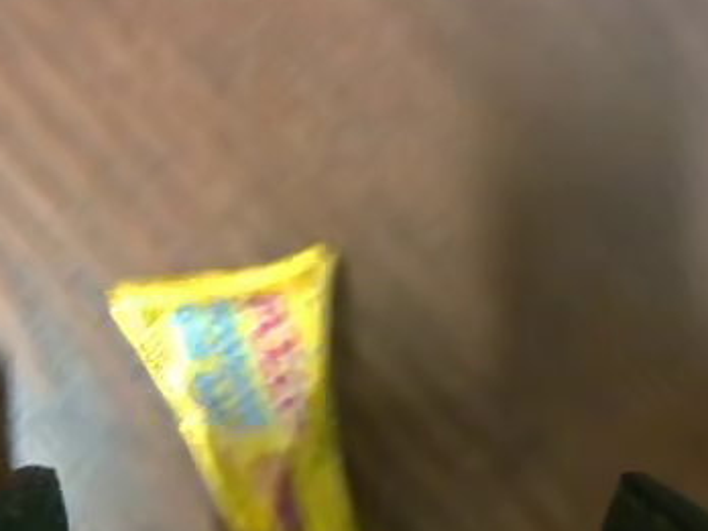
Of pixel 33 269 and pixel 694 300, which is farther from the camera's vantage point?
pixel 694 300

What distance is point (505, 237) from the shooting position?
19.0cm

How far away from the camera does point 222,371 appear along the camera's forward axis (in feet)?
0.455

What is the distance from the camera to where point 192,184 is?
0.564 ft

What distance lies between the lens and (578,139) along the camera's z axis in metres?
0.201

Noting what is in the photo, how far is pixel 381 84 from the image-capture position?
189 mm

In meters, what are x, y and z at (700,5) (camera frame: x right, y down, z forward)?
(0.113, -0.085, 0.219)

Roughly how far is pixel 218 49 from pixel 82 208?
0.056 metres

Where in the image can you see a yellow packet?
(255, 416)

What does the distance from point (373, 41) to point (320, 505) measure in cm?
12.6

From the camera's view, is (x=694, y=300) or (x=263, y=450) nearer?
(x=263, y=450)

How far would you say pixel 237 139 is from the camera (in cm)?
17.6

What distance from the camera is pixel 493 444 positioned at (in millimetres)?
180

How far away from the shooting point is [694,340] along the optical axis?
19.9 centimetres

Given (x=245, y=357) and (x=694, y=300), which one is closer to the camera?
(x=245, y=357)

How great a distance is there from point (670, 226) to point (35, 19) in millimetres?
189

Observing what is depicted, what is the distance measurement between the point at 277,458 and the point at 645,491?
0.251ft

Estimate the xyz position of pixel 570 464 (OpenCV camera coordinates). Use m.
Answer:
(0.060, 0.055, 0.184)
